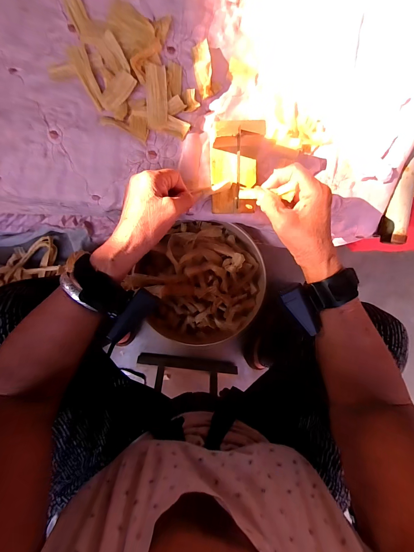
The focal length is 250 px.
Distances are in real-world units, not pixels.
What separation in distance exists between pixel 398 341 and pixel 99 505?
1.275 ft

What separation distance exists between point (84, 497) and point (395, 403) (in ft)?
1.082

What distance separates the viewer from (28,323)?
0.850ft

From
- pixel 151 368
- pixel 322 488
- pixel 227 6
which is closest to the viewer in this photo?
pixel 322 488

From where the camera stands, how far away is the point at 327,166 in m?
0.367

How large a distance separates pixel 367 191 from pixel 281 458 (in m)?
0.369

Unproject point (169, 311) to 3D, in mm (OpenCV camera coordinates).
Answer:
(-78, 73, 521)

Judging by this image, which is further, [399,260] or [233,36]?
[399,260]

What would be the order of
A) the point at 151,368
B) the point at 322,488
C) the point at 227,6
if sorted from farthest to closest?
the point at 151,368, the point at 227,6, the point at 322,488

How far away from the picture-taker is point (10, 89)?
33.8 cm

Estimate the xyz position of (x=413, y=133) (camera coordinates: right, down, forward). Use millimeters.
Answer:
(280, -194, 345)

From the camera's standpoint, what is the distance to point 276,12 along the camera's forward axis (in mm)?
350

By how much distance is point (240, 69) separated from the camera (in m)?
0.351

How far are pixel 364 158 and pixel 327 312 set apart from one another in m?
0.232

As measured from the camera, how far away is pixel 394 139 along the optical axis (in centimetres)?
35.4

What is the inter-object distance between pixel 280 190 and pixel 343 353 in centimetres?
20.7

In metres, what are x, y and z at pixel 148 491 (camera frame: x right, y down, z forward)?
(-0.053, 0.193, 0.228)

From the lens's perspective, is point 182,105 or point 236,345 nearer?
point 182,105

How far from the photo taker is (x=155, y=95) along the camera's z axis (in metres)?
0.337

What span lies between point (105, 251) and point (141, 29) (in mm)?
302

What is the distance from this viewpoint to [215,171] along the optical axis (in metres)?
0.346

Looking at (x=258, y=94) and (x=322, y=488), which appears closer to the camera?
(x=322, y=488)

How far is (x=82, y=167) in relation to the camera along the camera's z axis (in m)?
0.351
